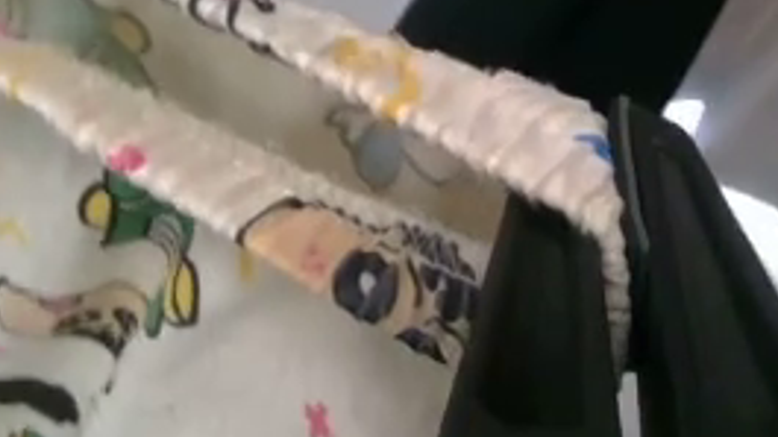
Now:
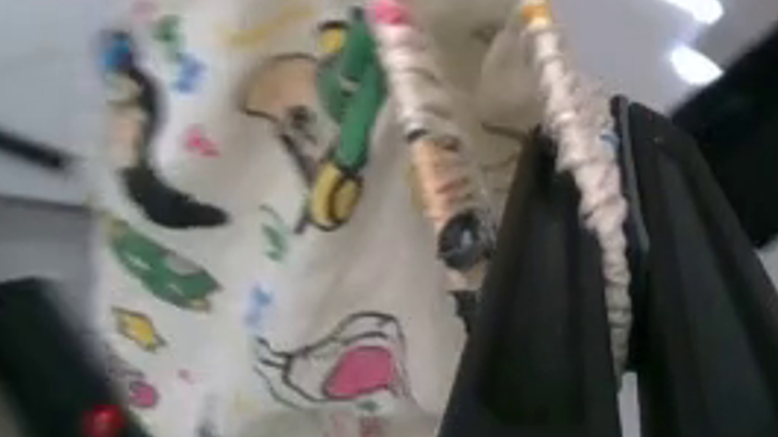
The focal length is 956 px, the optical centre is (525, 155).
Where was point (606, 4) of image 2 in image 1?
out of view
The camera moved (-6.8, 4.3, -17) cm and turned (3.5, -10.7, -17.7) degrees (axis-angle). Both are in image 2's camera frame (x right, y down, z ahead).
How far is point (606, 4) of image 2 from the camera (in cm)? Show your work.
Same point in image 1: out of view, so can't triangulate
Depth by eye ≈ 139.6 cm
